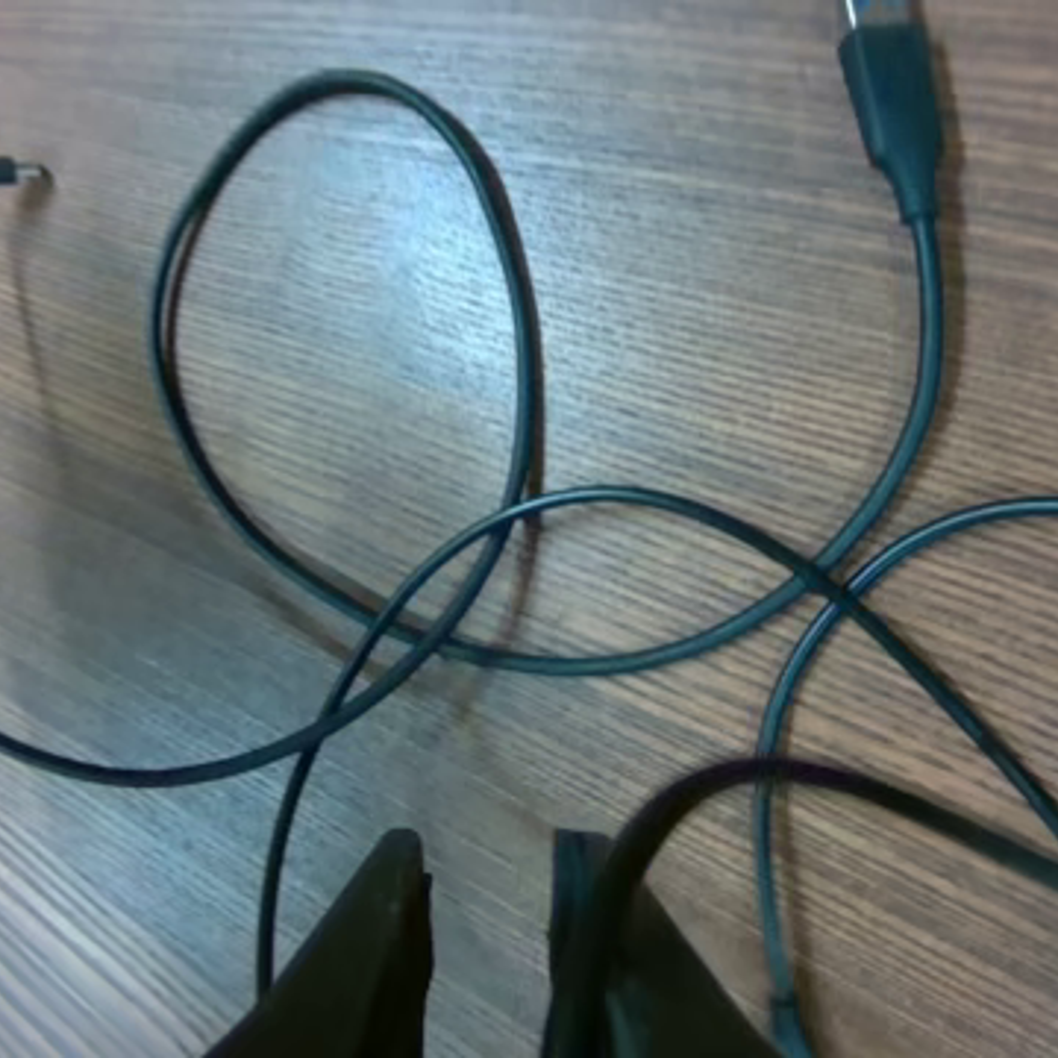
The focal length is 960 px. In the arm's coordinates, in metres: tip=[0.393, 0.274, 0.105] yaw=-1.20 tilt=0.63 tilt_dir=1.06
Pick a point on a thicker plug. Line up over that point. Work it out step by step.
Thicker plug: at (886, 107)
Going straight down, the gripper lands at: (730, 717)
Gap right in the image ≈ 0.033 m
Gap up in the image ≈ 0.115 m
Image right, in the arm's axes = (cos(yaw), sin(yaw)) = (cos(-1.20), sin(-1.20)) = (0.362, -0.932)
Image up, in the arm's axes = (-sin(yaw), cos(yaw)) = (0.932, 0.362)
Move = gap right × image right + gap up × image up = 0.033 × (0.362, -0.932) + 0.115 × (0.932, 0.362) = (0.119, 0.011) m
New position = tip + move = (0.393, 0.274) + (0.119, 0.011) = (0.512, 0.285) m
Distance to move = √(0.119² + 0.011²) = 0.120 m
Already lined up (within 0.02 m)? 0.120 ≥ 0.02, so no
